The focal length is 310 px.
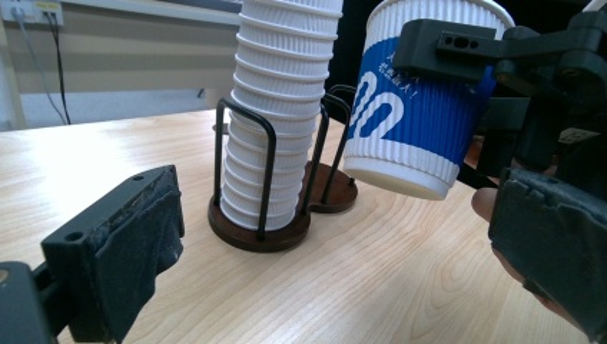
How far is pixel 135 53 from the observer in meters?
1.415

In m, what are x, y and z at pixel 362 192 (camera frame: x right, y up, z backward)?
(0.082, -0.028, -0.428)

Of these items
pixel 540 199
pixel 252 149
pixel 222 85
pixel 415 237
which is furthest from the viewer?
pixel 222 85

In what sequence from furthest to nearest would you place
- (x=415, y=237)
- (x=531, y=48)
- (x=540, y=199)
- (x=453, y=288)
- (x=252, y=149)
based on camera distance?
1. (x=415, y=237)
2. (x=453, y=288)
3. (x=252, y=149)
4. (x=531, y=48)
5. (x=540, y=199)

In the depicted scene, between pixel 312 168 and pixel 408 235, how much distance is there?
0.478ft

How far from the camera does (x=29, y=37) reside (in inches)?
44.55

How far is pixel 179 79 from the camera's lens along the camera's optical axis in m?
1.628

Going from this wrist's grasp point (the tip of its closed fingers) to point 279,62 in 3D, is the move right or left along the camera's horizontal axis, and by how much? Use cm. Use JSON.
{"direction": "left", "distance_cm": 2.7}

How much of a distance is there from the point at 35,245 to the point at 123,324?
0.823 feet

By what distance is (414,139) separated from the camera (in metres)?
0.143

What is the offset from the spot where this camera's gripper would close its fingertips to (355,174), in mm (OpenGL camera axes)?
(18, 1, -53)

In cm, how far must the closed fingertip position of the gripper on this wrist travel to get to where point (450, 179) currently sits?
7.2

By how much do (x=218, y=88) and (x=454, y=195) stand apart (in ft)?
5.328

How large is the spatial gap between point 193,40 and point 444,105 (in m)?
1.702

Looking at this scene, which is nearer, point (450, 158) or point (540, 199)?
point (540, 199)

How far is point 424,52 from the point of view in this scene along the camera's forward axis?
13.5cm

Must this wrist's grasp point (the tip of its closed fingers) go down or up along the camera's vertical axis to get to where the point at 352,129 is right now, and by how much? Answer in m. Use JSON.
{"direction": "up", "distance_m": 0.024}

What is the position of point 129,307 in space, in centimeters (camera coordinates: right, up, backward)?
(-3.8, -3.0, -6.8)

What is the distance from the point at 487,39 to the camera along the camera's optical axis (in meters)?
0.126

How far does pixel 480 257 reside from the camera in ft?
1.157

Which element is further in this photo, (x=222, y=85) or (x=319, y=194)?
(x=222, y=85)

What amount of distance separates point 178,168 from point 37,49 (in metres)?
1.238

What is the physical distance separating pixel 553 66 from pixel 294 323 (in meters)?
0.219

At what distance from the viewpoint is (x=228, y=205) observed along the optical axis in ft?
0.977

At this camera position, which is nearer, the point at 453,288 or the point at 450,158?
the point at 450,158

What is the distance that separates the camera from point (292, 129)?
25.2 cm

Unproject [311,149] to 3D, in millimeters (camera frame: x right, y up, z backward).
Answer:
(13, 37, -513)
